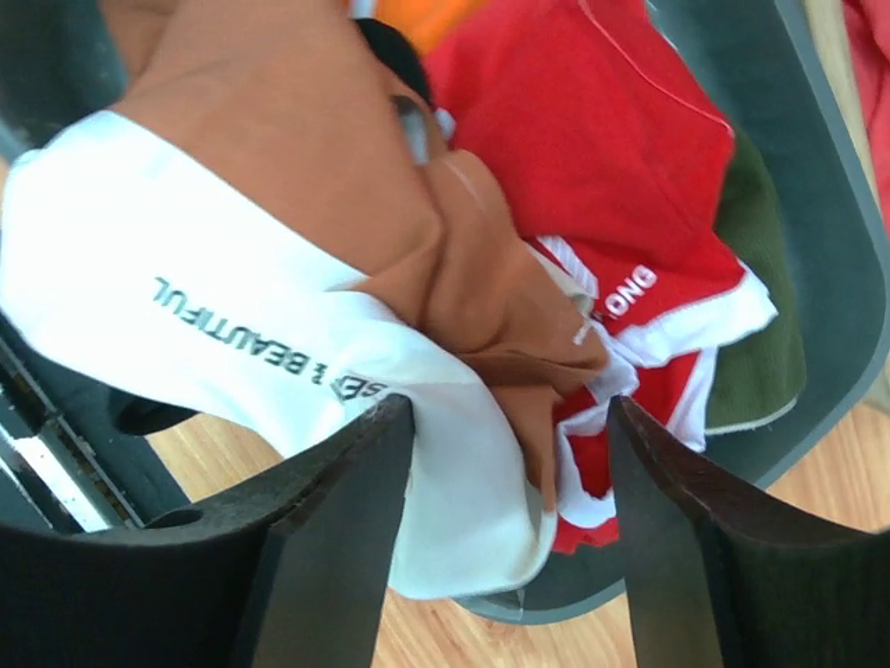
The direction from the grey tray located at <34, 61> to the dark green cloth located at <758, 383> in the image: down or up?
down
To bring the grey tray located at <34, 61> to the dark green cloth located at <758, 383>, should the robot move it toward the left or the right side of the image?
right
